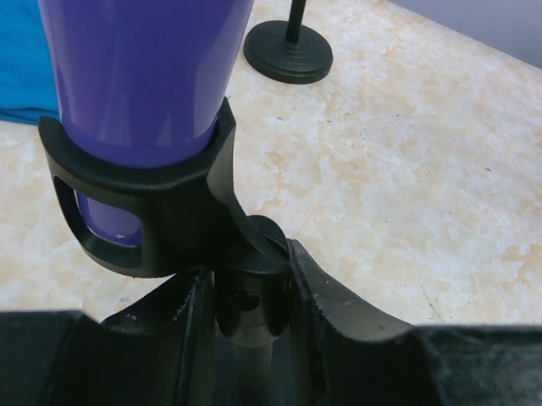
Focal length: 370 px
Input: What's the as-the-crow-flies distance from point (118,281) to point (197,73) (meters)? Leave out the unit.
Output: 0.234
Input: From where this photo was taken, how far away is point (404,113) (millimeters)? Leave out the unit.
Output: 442
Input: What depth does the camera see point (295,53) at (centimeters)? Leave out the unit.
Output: 44.0
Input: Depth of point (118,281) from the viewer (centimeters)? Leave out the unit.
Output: 26.1
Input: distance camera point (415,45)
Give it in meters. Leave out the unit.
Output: 0.542
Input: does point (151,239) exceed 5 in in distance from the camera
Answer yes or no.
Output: No.
